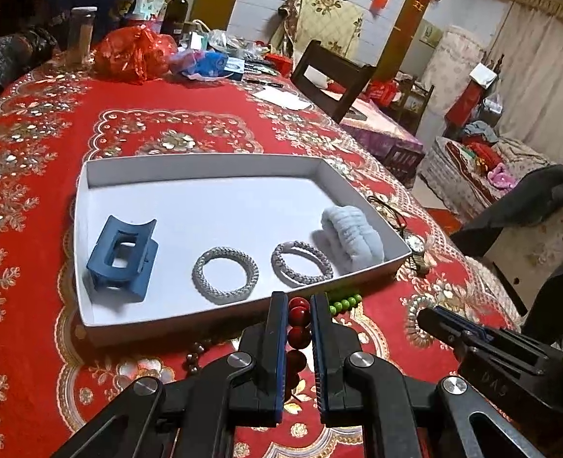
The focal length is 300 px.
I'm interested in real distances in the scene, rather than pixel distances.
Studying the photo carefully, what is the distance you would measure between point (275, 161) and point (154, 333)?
295 mm

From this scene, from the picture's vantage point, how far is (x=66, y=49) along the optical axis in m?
0.599

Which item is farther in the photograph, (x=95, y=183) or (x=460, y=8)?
(x=460, y=8)

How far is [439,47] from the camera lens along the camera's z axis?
9.361ft

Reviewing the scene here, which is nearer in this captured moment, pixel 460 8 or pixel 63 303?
pixel 63 303

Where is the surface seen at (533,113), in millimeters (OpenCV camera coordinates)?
(2671, -1252, 2236)

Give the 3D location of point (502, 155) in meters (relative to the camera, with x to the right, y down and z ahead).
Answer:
(2.273, -0.769, 2.462)

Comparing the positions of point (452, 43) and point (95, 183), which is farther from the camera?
point (452, 43)

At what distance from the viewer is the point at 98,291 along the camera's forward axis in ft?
0.712

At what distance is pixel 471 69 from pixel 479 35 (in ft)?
2.087

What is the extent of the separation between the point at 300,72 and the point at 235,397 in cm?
118.6

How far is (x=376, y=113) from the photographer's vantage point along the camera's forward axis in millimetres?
2435

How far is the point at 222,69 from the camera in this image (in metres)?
0.740

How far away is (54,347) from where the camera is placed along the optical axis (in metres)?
0.169

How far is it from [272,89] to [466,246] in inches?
38.17

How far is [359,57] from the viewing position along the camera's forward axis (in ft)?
9.501

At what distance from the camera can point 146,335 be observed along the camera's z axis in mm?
198

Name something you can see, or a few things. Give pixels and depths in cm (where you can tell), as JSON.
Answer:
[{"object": "pale blue scrunchie", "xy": [352, 236], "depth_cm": 32.7}, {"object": "red bead bracelet", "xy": [297, 333]}, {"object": "metal wristwatch", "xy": [416, 248]}, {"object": "white shallow box", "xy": [113, 324], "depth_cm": 17.2}]
